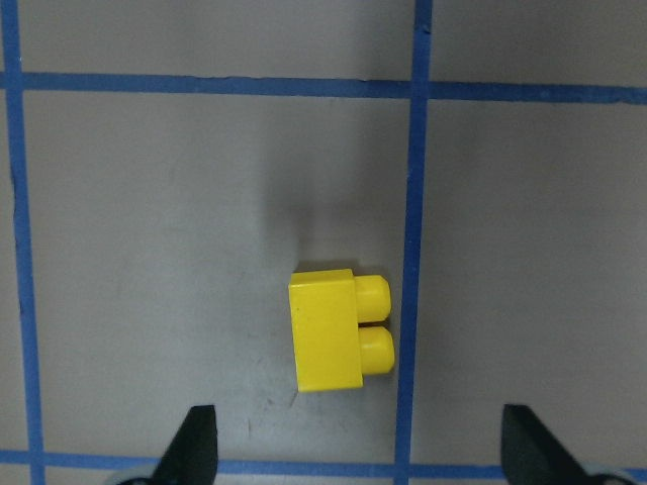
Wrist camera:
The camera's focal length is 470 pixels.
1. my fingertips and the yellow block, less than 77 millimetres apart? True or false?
False
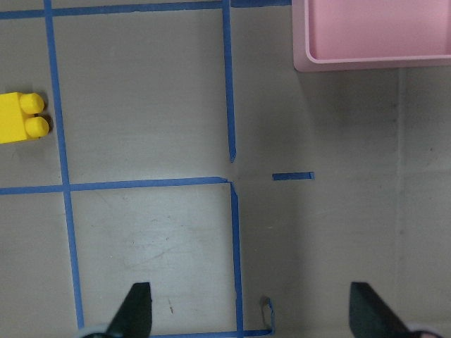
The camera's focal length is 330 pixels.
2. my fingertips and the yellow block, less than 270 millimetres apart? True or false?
False
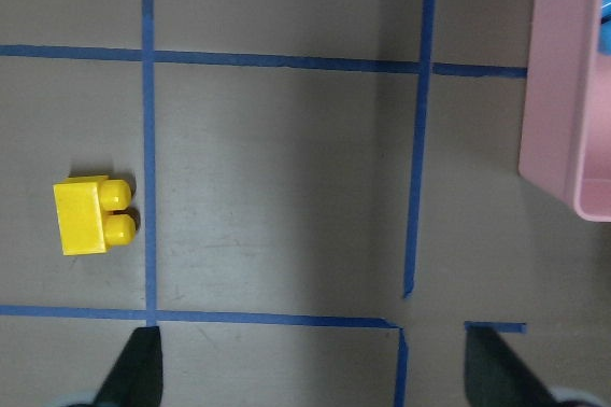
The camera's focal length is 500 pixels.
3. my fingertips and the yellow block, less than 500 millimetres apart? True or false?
True
